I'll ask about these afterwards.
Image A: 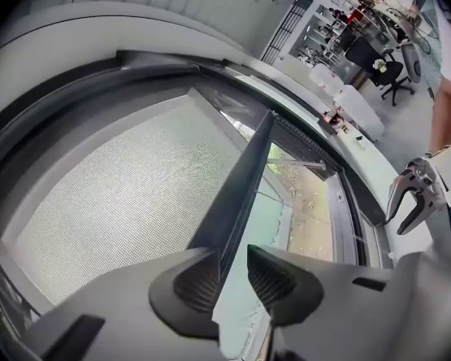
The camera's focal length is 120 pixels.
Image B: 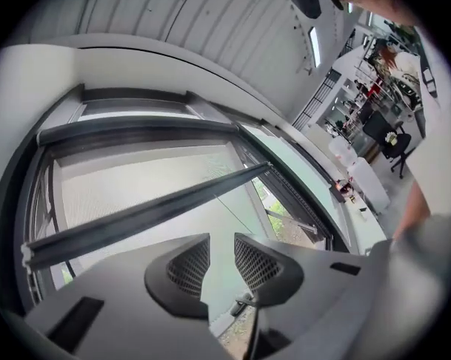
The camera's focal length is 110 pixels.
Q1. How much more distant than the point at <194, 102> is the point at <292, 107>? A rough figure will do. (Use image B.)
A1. Approx. 2158 mm.

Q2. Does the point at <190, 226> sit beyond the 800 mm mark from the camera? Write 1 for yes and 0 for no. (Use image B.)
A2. 0

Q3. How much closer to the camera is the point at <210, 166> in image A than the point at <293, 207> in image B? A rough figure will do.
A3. 95 mm.

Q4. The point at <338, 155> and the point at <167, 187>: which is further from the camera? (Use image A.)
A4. The point at <338, 155>.

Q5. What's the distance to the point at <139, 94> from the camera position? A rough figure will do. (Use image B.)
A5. Approx. 602 mm.

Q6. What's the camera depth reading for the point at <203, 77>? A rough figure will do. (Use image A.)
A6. Approx. 430 mm.

